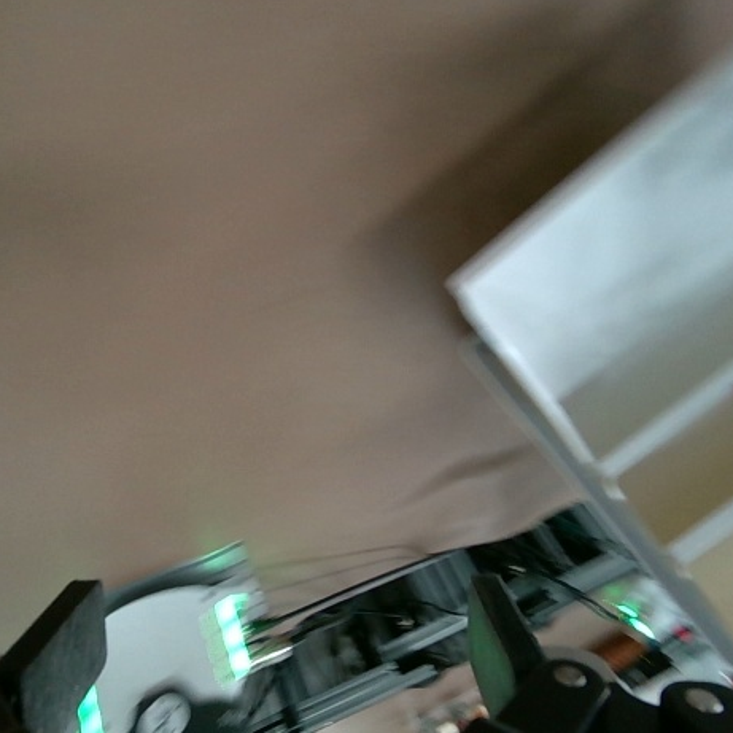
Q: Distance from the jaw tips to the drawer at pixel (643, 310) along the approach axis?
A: The drawer at pixel (643, 310) is 10.7 in ahead.
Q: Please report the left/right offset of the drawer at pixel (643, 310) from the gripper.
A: I'd say 9.0 in right.
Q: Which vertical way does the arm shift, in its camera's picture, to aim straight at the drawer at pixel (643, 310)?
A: Direction: up.
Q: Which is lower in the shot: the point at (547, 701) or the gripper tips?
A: The point at (547, 701) is lower in the shot.
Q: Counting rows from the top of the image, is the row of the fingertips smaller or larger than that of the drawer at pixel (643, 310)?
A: The row number is larger for the fingertips.
